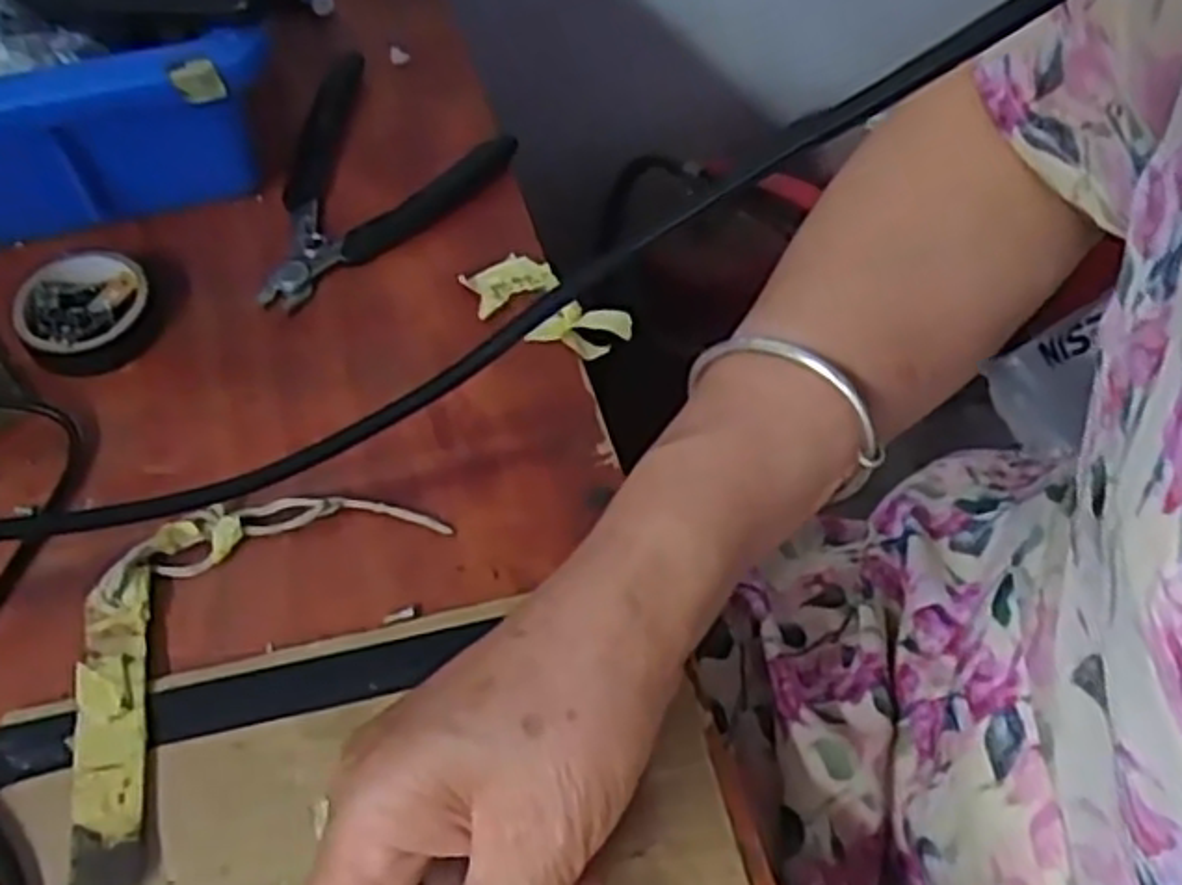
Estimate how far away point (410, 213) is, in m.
0.419
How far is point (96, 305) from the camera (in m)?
0.377
